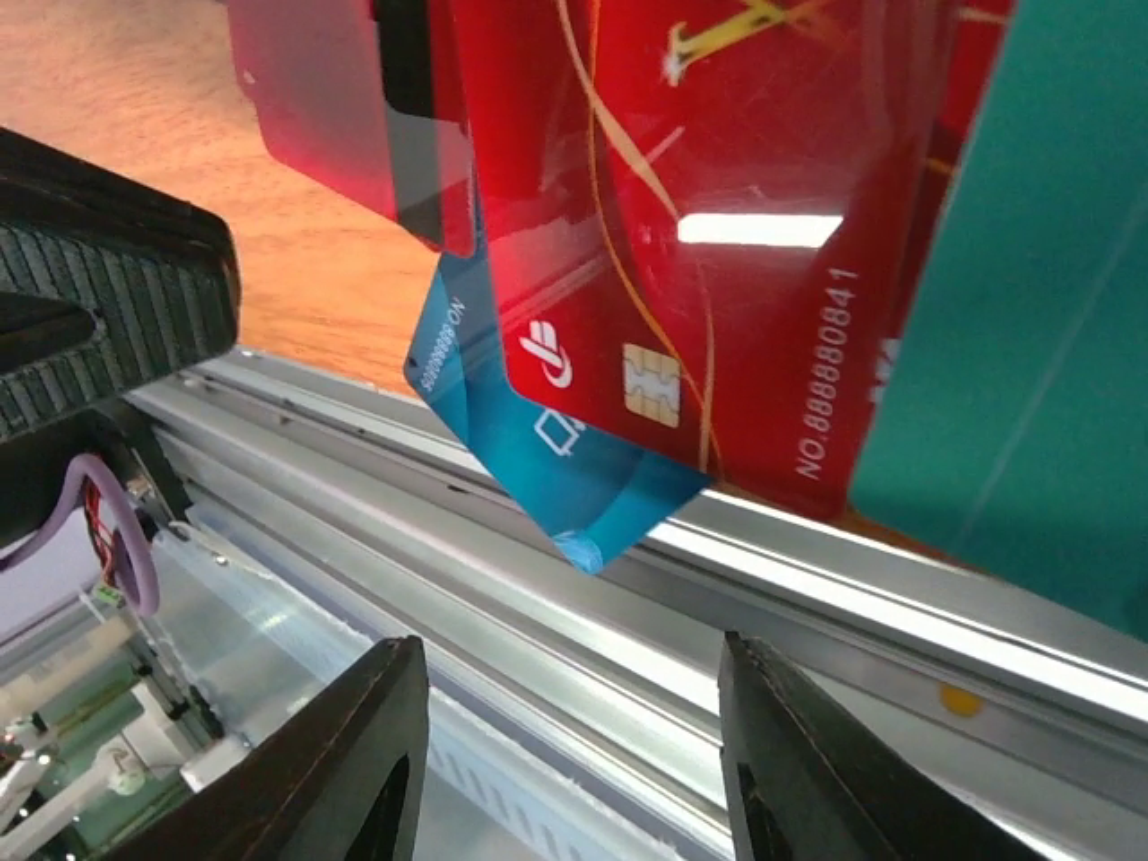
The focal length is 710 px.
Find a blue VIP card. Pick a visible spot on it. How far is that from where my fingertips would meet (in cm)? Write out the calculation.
Where the fingertips would meet: at (573, 675), depth ≈ 9.5 cm
Blue VIP card: at (596, 492), depth ≈ 11.6 cm
Forward = object depth - fingertip depth = 11.6 - 9.5 = 2.1 cm
Right of the fingertips ≈ 0.4 cm
Down from the fingertips ≈ -2.3 cm
Distance = √(forward² + right² + down²) = √(2.1² + 0.4² + (-2.3)²) = 3.1 cm
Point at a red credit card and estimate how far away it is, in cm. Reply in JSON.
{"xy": [700, 165], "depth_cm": 7.2}
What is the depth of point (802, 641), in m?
0.115
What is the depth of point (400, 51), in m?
0.092
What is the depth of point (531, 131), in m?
0.083
